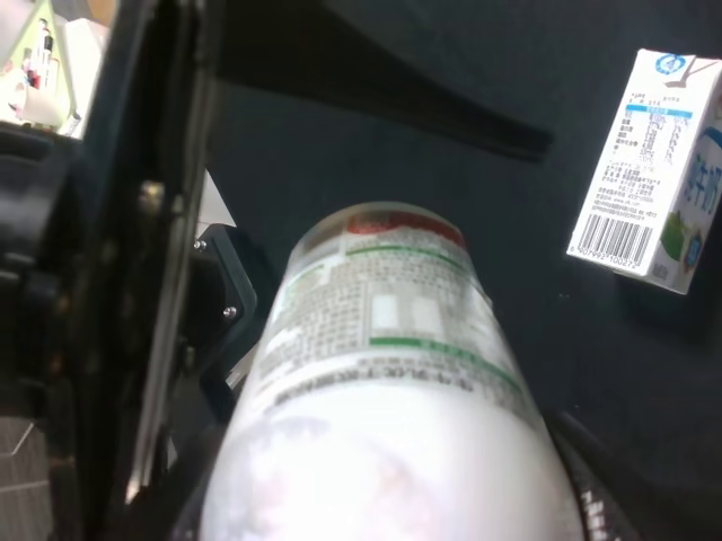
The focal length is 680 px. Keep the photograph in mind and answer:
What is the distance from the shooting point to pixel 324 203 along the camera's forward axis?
52.9 cm

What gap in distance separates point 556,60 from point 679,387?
0.21 meters

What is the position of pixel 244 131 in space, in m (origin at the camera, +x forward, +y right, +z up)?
(0.597, -0.100, 0.126)

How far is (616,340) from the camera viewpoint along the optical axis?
1.256 feet

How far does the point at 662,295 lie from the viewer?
37.2cm

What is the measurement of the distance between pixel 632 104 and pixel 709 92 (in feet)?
0.11

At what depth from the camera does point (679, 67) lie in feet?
1.03

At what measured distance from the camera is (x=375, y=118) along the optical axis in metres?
0.51

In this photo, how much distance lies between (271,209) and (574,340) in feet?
0.91

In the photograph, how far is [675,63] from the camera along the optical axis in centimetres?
31.7

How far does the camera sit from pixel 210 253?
1.735ft

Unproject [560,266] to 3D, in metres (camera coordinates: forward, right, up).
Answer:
(0.409, 0.121, 0.005)

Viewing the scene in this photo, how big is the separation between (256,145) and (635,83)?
341 mm

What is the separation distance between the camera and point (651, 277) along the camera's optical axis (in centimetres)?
31.8

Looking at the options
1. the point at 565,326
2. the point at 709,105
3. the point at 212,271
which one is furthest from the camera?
the point at 212,271

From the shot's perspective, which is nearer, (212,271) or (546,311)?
(546,311)

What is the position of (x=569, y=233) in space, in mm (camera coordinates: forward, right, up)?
(409, 126, 25)

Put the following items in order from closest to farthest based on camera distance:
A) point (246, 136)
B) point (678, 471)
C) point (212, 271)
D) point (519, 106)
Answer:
1. point (678, 471)
2. point (519, 106)
3. point (212, 271)
4. point (246, 136)

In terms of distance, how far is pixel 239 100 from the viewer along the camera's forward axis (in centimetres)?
60.7

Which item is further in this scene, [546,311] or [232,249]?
[232,249]

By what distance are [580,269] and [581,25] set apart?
0.499 ft

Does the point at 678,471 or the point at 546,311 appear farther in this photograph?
the point at 546,311

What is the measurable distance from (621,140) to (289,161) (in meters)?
0.30
